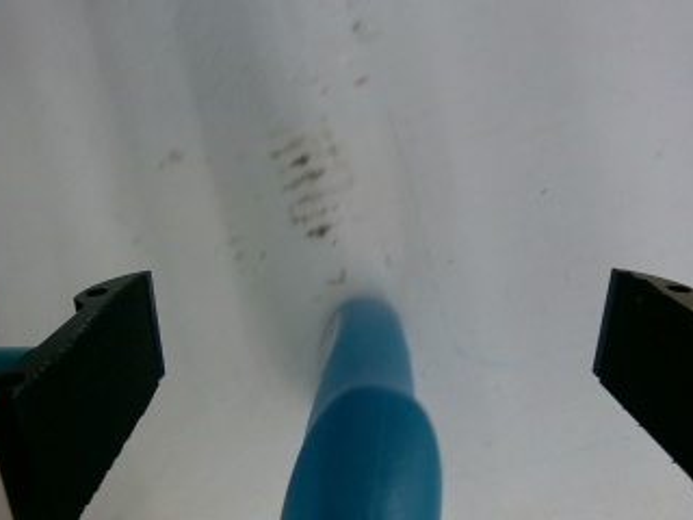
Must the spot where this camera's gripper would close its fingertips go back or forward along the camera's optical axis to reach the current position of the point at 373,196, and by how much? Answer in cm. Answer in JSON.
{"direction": "forward", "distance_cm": 18.4}

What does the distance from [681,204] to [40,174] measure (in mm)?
406

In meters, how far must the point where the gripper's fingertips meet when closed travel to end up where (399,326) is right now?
0.190

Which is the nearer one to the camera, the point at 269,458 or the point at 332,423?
the point at 332,423

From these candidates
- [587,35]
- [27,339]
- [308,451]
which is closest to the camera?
[308,451]

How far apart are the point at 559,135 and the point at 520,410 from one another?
17.8 cm

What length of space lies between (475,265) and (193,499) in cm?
25.4

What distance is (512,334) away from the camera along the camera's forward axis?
309 millimetres

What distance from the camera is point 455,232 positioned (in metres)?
0.300

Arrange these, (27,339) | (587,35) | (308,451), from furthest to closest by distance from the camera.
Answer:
(27,339) > (587,35) > (308,451)

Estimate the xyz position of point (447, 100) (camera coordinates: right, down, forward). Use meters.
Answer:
(0.061, -0.097, 0.289)

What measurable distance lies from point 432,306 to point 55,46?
0.291 meters

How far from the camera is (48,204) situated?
0.985ft

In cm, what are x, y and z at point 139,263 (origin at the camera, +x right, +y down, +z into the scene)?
(-13.7, 0.2, 30.5)

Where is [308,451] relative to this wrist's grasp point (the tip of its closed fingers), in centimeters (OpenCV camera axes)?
(-1.7, 5.7, 4.2)

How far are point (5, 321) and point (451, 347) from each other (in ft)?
0.994

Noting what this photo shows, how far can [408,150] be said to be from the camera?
0.293 m

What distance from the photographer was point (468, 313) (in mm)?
307

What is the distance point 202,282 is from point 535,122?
232 mm

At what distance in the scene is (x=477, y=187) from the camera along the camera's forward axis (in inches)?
11.65

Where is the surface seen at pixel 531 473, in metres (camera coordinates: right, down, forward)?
(0.125, 0.144, 0.322)

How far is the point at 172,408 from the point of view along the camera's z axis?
0.319 metres

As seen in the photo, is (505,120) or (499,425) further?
(499,425)

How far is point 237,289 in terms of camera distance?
1.006 feet

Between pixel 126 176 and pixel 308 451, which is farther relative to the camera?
pixel 126 176

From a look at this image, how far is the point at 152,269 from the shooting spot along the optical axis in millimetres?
305

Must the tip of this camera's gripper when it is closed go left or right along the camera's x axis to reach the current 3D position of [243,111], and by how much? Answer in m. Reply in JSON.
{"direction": "left", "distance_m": 0.068}
